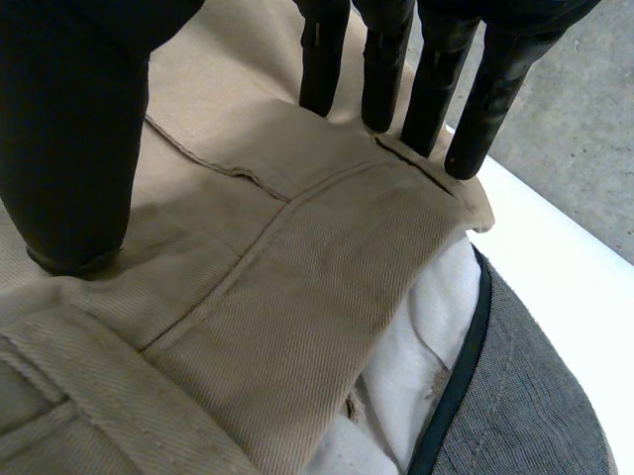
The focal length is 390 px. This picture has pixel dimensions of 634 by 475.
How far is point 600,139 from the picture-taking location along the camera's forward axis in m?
0.43

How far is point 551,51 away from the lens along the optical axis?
44.9 cm

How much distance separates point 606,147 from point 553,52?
0.13 meters

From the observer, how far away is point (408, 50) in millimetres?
558

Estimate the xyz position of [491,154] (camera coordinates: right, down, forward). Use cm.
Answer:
(23.3, -10.4, 50.8)

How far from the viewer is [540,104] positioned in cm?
46.3

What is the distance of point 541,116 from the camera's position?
1.524 ft

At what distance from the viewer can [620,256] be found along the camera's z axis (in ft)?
1.41

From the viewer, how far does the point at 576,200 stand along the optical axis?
1.482 ft

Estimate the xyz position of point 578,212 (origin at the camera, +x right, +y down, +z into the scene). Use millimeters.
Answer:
(309, -26, 451)

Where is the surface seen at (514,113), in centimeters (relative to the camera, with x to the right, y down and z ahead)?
(25.0, -15.1, 48.3)

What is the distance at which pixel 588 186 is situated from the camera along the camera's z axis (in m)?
0.44

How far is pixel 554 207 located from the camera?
1.501 ft
